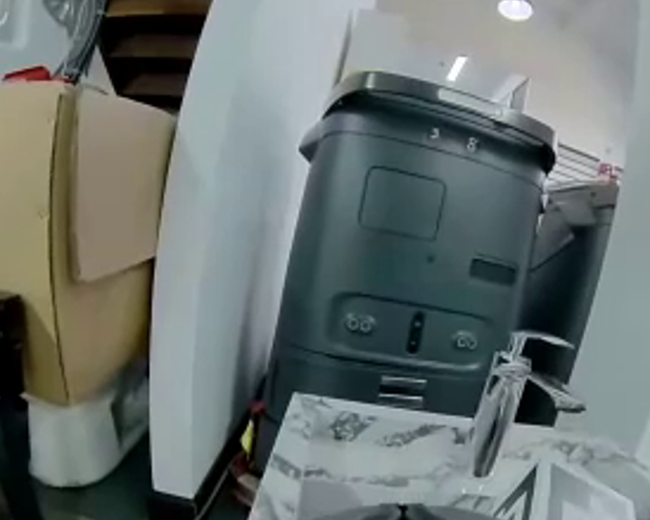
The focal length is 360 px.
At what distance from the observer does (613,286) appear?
1.809 feet

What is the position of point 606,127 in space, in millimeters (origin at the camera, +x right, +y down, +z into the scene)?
(3871, -2106, 4148)

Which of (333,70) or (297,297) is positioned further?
(333,70)

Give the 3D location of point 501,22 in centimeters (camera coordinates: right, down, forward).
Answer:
(225.0, -340.5, 428.1)

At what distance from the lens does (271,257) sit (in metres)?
1.163

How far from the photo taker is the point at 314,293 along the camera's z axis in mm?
733

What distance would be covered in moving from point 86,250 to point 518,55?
18.326 feet

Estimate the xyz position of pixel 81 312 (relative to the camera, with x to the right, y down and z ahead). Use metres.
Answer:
(-0.373, 0.066, 0.512)

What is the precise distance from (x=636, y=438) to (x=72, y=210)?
88.7 centimetres

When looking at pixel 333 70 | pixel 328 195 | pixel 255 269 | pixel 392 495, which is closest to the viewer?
pixel 392 495

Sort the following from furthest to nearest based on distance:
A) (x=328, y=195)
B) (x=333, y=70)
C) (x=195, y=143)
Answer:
1. (x=333, y=70)
2. (x=328, y=195)
3. (x=195, y=143)

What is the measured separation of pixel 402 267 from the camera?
698mm

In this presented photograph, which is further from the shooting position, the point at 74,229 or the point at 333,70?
the point at 333,70

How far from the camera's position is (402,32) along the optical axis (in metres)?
1.718

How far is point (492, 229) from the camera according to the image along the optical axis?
696 mm

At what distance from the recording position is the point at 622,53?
396.6 cm

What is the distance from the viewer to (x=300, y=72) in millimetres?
1045

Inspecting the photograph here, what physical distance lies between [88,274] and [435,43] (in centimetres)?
525.3

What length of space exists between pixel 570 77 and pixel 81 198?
5.835 meters

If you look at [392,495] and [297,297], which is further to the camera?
[297,297]

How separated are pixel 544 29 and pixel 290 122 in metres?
5.252

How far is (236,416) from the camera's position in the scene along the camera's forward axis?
37.64 inches

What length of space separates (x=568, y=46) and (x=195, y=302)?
233.51 inches
